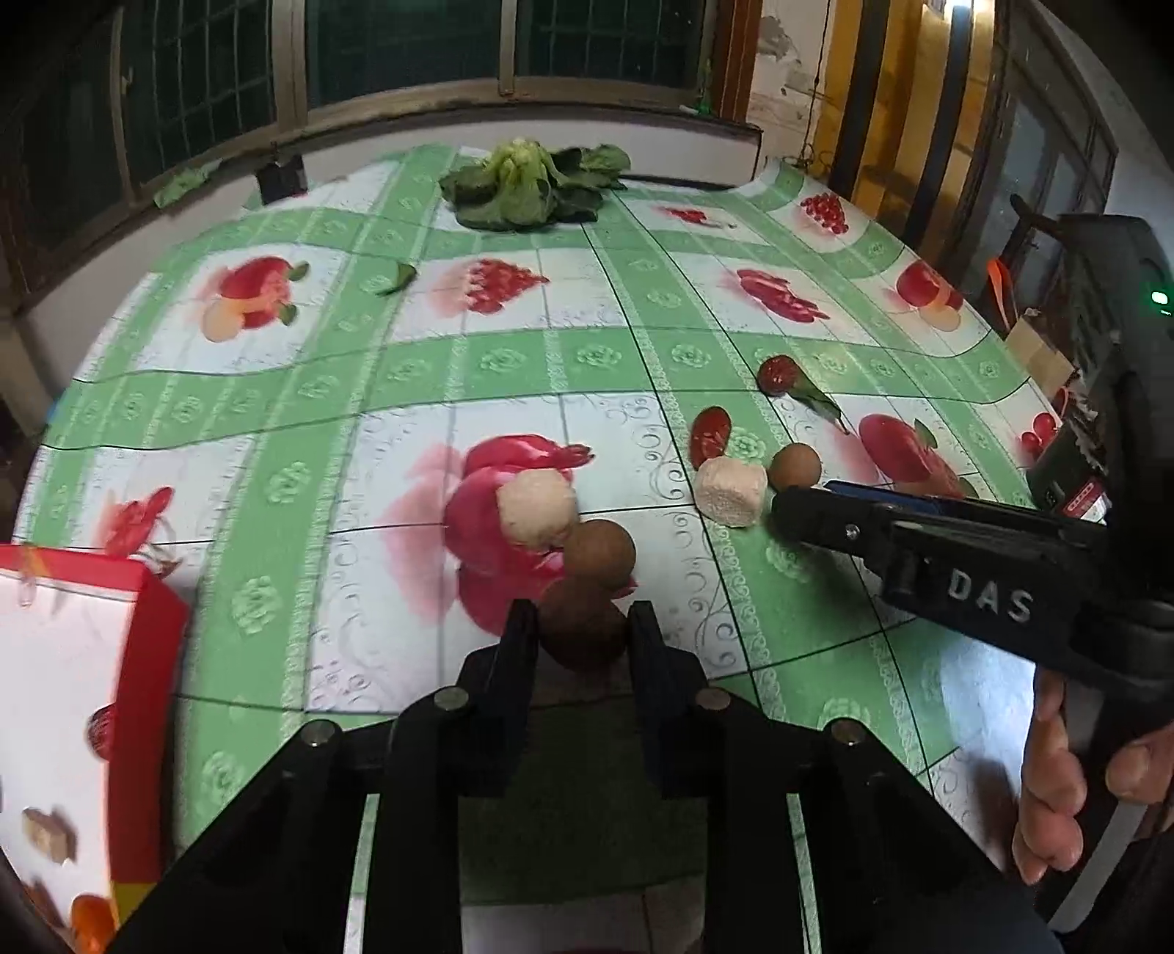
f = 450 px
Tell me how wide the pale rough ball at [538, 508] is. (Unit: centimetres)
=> 2.5 centimetres
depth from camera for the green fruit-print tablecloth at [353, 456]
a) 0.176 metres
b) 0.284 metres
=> a) 0.176 metres
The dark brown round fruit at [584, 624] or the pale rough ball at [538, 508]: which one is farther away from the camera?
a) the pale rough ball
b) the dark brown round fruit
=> a) the pale rough ball
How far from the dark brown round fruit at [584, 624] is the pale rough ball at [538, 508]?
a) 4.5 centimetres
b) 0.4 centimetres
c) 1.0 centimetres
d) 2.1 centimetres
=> a) 4.5 centimetres
